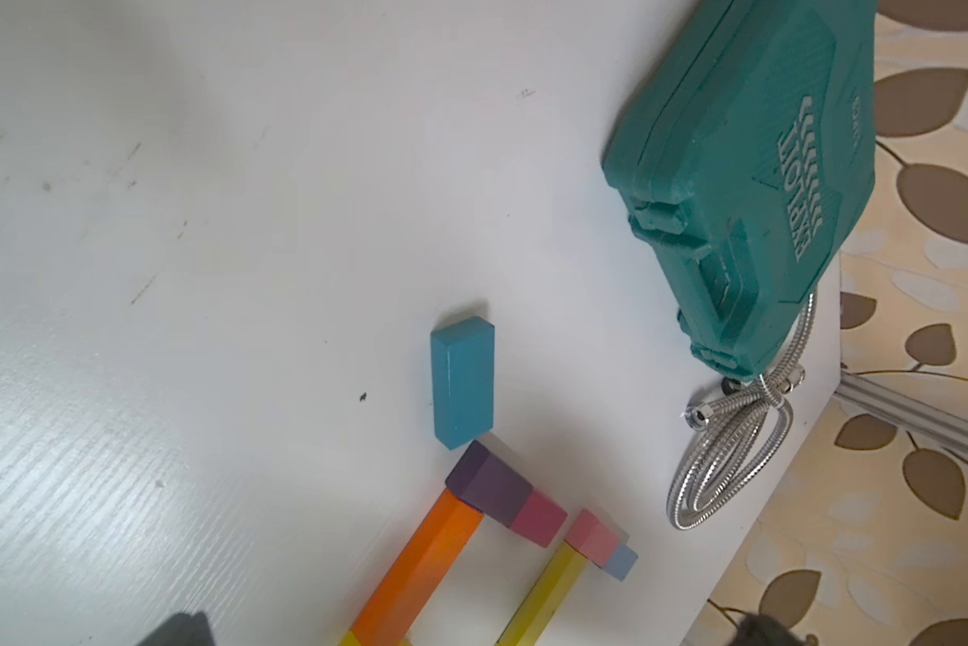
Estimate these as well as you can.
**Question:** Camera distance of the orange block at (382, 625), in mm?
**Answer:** 291 millimeters

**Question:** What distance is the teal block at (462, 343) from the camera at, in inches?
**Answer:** 9.9 inches

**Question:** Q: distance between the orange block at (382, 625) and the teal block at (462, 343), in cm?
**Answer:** 15.6 centimeters

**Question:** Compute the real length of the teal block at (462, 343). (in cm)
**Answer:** 6.2 centimeters

